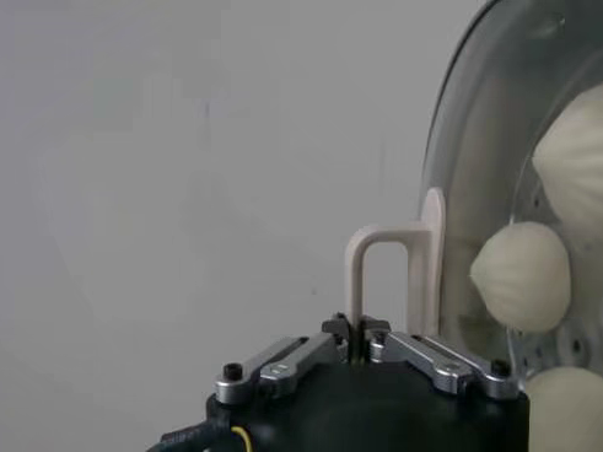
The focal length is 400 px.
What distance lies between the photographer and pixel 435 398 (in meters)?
0.140

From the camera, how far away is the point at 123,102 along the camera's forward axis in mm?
514

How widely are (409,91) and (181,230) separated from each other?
0.332 meters

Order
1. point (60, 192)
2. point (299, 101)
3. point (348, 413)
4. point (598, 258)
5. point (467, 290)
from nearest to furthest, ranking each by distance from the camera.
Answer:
point (348, 413) < point (598, 258) < point (467, 290) < point (299, 101) < point (60, 192)

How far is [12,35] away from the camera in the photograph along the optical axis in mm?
515

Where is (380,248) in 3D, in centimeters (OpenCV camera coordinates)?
(10.1, 2.9, 51.0)

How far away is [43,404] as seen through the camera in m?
0.565

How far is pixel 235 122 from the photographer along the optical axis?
0.502 meters

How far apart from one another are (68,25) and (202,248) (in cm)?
31.3

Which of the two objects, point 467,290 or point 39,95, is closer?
point 467,290

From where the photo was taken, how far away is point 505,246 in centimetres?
26.1

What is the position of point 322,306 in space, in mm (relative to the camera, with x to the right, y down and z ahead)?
(28, 104, 520)

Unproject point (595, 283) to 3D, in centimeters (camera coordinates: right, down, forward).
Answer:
(17.1, 3.3, 22.0)

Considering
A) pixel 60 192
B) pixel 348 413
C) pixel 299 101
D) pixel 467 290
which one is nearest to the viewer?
pixel 348 413

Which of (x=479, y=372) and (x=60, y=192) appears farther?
(x=60, y=192)

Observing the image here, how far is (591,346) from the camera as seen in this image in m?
0.225

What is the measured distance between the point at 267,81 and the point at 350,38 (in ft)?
0.369

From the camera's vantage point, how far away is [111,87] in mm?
513

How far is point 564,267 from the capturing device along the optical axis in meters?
0.237

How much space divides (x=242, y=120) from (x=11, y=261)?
13.83 inches

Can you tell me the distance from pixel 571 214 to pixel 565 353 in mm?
112

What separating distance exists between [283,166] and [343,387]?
1.246ft

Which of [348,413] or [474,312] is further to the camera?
[474,312]
